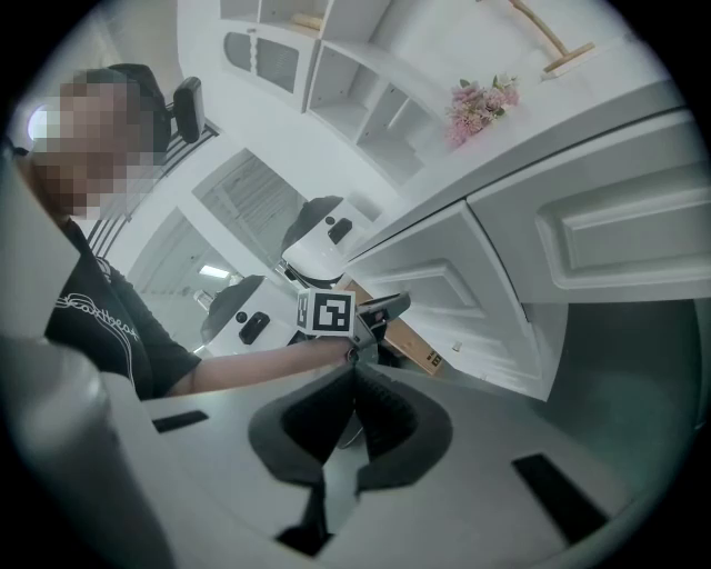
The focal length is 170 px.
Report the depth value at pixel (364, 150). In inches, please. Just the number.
20.3

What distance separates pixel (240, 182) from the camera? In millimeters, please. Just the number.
2009

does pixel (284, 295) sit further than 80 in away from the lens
nope

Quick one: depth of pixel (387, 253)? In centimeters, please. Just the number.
27.5

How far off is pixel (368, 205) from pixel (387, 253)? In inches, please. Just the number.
38.8

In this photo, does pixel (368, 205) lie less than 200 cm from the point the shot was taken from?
yep

